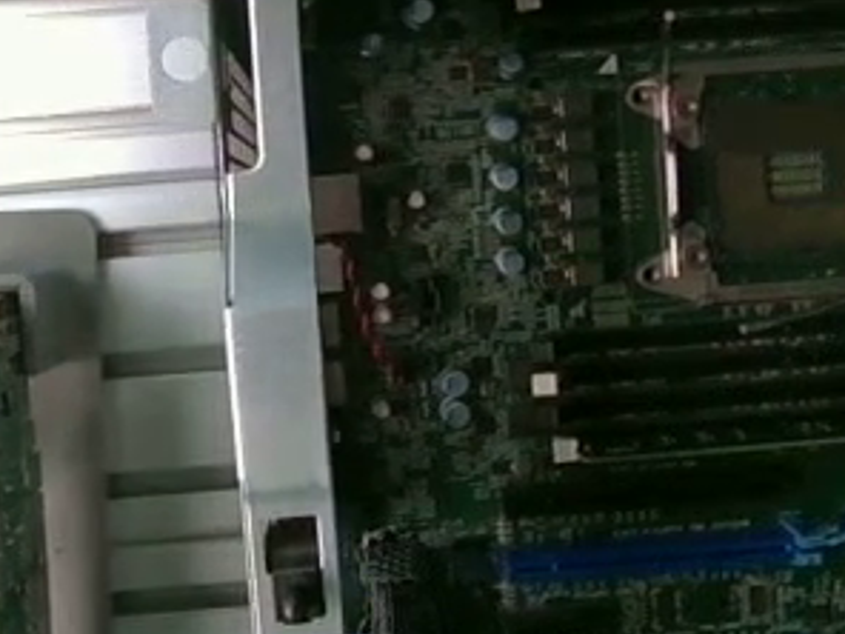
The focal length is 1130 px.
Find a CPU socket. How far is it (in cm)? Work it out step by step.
Position in the image: (789, 152)
Opposite edges: (774, 59), (791, 296)
Apparent size = √((791 - 774)² + (296 - 59)²) = 238 px
Actual size ≈ 7.4 cm
Distance from the camera = focal length · actual size / apparent size = 1130 · 7.4 / 238 = 35.1 cm
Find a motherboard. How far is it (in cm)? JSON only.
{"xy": [777, 235], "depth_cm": 35.1}
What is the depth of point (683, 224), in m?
0.35
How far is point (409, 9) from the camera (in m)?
0.34
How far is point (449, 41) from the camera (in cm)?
35.0
